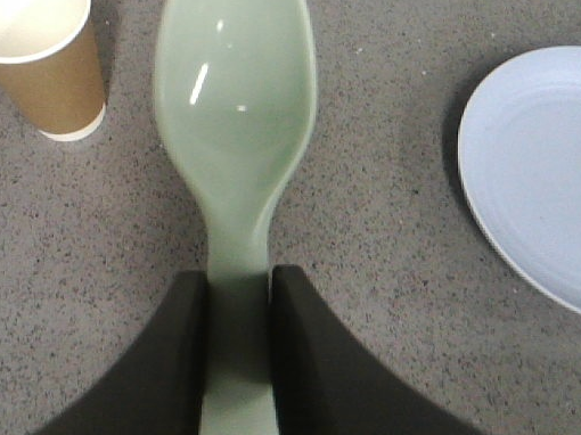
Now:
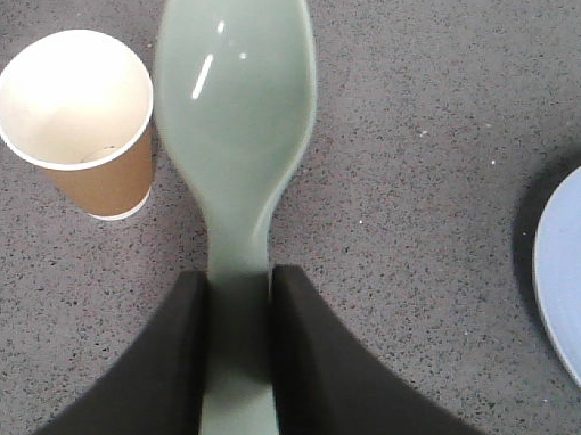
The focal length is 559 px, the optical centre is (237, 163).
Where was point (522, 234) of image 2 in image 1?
[450, 133]
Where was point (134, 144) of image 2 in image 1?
[76, 41]
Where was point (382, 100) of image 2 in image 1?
[320, 23]
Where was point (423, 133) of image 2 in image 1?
[359, 51]
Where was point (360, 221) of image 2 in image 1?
hidden
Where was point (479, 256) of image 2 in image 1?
[411, 155]
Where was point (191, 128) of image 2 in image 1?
moved
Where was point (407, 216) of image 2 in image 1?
[345, 124]
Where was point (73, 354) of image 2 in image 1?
[37, 259]
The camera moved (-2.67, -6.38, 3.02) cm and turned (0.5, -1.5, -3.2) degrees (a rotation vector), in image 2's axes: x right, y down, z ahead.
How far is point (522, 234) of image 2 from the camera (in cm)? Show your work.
Same point in image 1: (450, 133)
Lens distortion: small
Without the rotation = (450, 133) rotated by (-0.5, 1.5, 3.2) degrees = (468, 150)
Shift in y = 150 - 234 = -84 px
Pixels from centre = 150 - 163 = -13 px
Depth = (focal length * move down - pixels from centre * move ahead) / shift = (559 * (-6.38) - (-13) * 3.02) / (-84) = (-3566.42 - (-39.26)) / (-84) = -3527.16 / (-84) = 42.0 cm
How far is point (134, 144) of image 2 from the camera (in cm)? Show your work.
Same point in image 1: (76, 41)
Lens distortion: small
Without the rotation = (76, 41) rotated by (-0.5, 1.5, 3.2) degrees = (99, 39)
Shift in y = 39 - 144 = -105 px
Pixels from centre = 39 - 163 = -124 px
Depth = (focal length * move down - pixels from centre * move ahead) / shift = (559 * (-6.38) - (-124) * 3.02) / (-105) = (-3566.42 - (-374.48)) / (-105) = -3191.94 / (-105) = 30.4 cm
